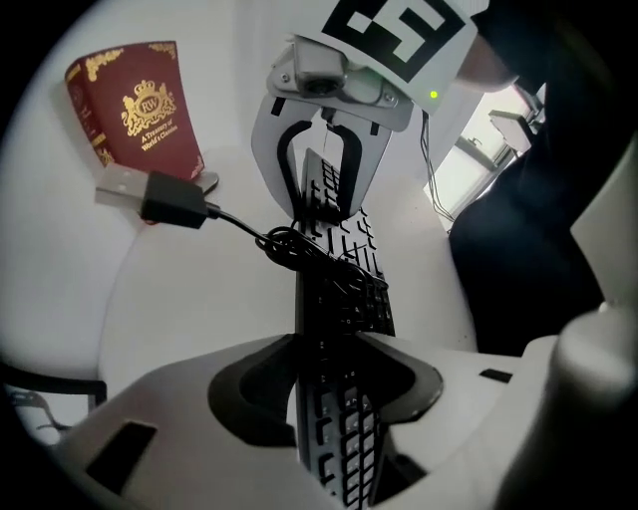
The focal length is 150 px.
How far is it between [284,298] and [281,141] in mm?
151

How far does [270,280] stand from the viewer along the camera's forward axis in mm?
172

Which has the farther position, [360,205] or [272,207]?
[272,207]

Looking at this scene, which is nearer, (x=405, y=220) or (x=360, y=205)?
(x=360, y=205)

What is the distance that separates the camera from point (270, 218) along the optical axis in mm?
217

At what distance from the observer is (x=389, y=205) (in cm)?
28.0

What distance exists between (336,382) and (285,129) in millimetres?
183

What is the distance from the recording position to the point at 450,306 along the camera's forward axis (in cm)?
18.8

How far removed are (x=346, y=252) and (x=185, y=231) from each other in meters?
0.24

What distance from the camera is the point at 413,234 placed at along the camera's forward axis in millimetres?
250

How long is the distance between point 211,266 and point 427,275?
1.024ft

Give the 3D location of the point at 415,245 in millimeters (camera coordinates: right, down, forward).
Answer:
(168, -20, 236)

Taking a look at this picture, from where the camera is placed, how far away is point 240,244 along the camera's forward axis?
0.19m

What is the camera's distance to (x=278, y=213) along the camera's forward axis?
0.738 feet

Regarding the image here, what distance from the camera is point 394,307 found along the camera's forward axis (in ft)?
0.58

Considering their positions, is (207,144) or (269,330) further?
(207,144)

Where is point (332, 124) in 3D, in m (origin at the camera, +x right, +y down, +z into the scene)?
(0.010, -0.097, 0.088)

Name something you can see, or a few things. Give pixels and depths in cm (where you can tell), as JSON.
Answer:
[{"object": "USB plug", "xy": [150, 199]}, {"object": "keys", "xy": [338, 299], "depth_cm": 12.1}]
